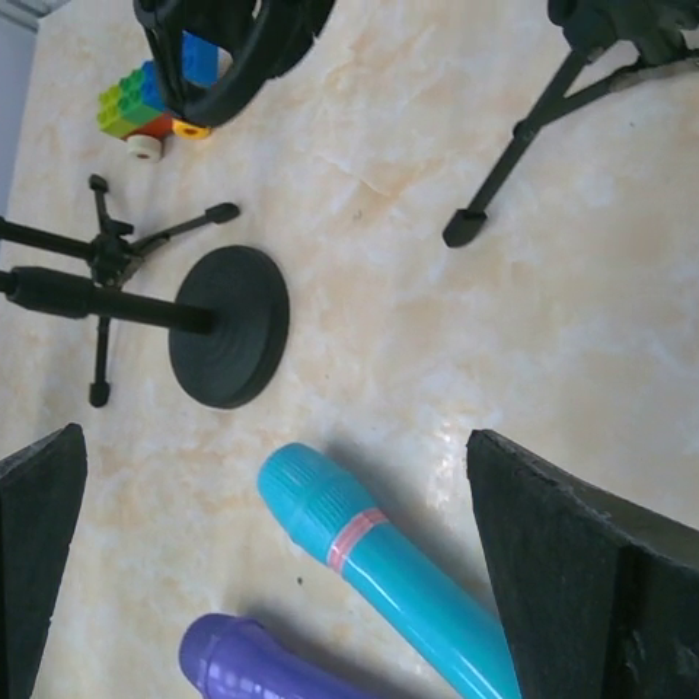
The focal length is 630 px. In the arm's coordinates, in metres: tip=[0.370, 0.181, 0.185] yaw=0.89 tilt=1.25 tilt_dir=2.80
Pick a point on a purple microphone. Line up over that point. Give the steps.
Purple microphone: at (239, 666)
Spot straight below the gripper: (558, 470)
Offset right in the image ≈ -0.162 m
Offset up in the image ≈ -0.098 m
Image right, in the arm's axes = (cos(yaw), sin(yaw)) = (cos(0.89), sin(0.89)) = (0.629, 0.777)
Image up, in the arm's axes = (-sin(yaw), cos(yaw)) = (-0.777, 0.629)
Move = offset right * image right + offset up * image up = -0.162 * (0.629, 0.777) + (-0.098) * (-0.777, 0.629) = (-0.026, -0.188) m
New position = tip + move = (0.370, 0.181) + (-0.026, -0.188) = (0.344, -0.007) m
Distance to move = sqrt((-0.026)^2 + (-0.188)^2) = 0.190 m
Lined up before moving (within 0.02 m)? 0.190 >= 0.02, so no
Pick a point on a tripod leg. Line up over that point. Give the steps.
Tripod leg: at (466, 224)
Spot straight below the gripper: (558, 470)
Offset right in the image ≈ -0.024 m
Offset up in the image ≈ 0.114 m
Image right, in the arm's axes = (cos(yaw), sin(yaw)) = (cos(0.89), sin(0.89)) = (0.629, 0.777)
Image up, in the arm's axes = (-sin(yaw), cos(yaw)) = (-0.777, 0.629)
Move = offset right * image right + offset up * image up = -0.024 * (0.629, 0.777) + 0.114 * (-0.777, 0.629) = (-0.104, 0.053) m
New position = tip + move = (0.370, 0.181) + (-0.104, 0.053) = (0.266, 0.234) m
Distance to move = sqrt((-0.104)^2 + 0.053^2) = 0.117 m
Lined up before moving (within 0.02 m)? 0.117 >= 0.02, so no
